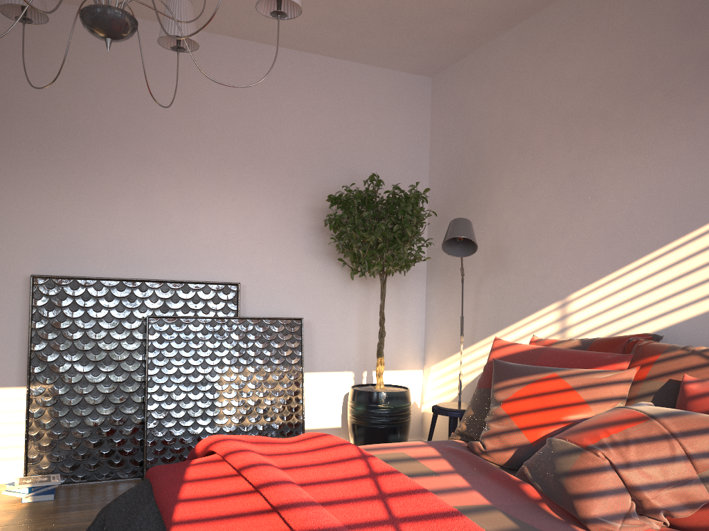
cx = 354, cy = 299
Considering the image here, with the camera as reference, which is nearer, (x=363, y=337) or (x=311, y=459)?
(x=311, y=459)

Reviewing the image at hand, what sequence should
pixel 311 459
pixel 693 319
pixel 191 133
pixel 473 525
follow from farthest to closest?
1. pixel 191 133
2. pixel 693 319
3. pixel 311 459
4. pixel 473 525

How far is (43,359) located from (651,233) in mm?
3388

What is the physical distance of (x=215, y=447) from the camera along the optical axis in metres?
2.16

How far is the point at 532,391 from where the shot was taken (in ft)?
8.27

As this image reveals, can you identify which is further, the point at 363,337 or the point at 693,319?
the point at 363,337

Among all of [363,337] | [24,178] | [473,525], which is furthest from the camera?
[363,337]

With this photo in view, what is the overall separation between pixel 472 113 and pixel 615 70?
1.27 meters

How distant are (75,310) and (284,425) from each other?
4.89ft

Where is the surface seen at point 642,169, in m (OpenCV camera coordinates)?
(1.40, -0.63, 2.97)

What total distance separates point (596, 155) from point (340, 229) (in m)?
1.59

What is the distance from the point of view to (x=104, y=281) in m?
3.78

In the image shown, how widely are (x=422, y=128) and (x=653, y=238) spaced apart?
2326 millimetres

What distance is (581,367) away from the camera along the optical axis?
2.68 m

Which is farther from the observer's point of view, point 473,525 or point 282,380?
point 282,380

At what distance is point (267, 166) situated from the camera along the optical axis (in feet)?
14.0

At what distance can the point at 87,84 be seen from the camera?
3804mm

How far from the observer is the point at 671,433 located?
1796 mm

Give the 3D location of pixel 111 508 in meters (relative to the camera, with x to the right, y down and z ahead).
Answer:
(-0.88, 0.76, 2.22)

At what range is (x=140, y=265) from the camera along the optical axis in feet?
12.9

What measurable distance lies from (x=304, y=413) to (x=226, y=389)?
2.29ft

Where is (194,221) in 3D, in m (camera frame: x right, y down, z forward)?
(-1.06, -0.52, 4.08)

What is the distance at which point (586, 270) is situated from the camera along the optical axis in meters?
3.28
